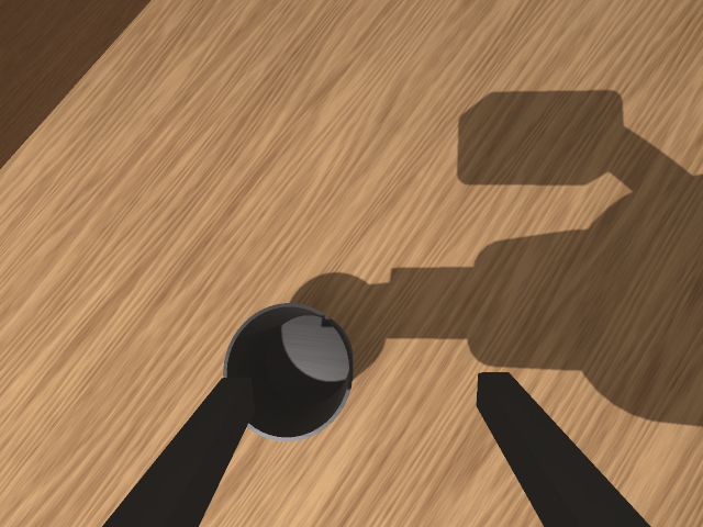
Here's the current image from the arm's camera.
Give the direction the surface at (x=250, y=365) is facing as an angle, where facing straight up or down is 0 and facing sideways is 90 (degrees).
85
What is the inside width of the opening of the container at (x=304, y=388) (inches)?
2
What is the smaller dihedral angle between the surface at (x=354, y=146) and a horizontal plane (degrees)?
0
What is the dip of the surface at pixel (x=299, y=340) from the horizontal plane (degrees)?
0
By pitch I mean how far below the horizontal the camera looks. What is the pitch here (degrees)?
78
